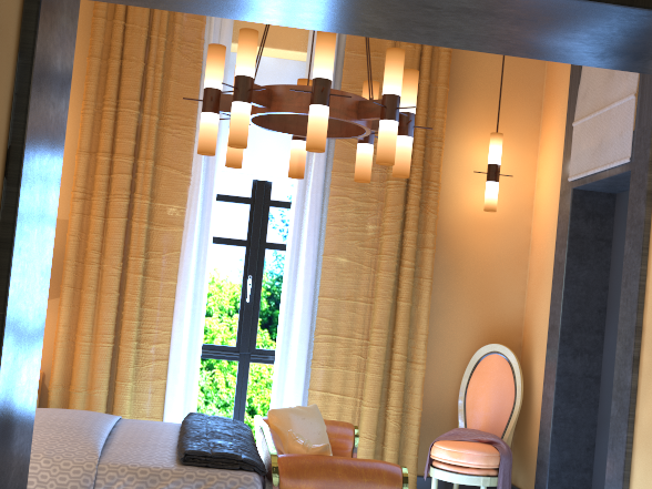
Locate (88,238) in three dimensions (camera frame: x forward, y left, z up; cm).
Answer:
(633, 153, 3)

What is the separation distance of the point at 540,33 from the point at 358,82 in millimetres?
3853

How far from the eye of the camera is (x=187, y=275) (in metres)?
6.42

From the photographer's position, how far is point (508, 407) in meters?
6.48

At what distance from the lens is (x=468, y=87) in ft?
22.6

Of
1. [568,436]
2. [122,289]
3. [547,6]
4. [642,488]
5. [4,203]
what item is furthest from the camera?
[122,289]

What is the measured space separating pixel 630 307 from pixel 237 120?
88.7 inches

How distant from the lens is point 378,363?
6.47 meters

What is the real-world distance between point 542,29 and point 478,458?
3771 mm

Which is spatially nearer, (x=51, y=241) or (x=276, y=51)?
(x=51, y=241)

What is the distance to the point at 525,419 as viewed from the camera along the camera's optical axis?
6.61 m

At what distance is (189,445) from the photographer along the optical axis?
4.40 metres

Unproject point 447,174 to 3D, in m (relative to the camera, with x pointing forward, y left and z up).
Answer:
(6.84, -0.84, 0.48)

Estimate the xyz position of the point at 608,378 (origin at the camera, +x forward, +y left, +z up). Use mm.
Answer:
(5938, -1714, -815)

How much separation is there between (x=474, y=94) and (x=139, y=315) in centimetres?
275

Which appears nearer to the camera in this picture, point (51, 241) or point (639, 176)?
point (51, 241)

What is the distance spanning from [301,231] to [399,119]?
1909 mm

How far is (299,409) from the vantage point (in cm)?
562

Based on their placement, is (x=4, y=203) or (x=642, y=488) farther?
(x=642, y=488)

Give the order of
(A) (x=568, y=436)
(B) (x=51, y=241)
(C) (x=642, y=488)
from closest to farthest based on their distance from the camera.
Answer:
(B) (x=51, y=241)
(C) (x=642, y=488)
(A) (x=568, y=436)

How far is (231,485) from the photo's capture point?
414 centimetres

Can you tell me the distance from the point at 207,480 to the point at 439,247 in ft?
10.2

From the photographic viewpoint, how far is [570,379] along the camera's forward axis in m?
6.02
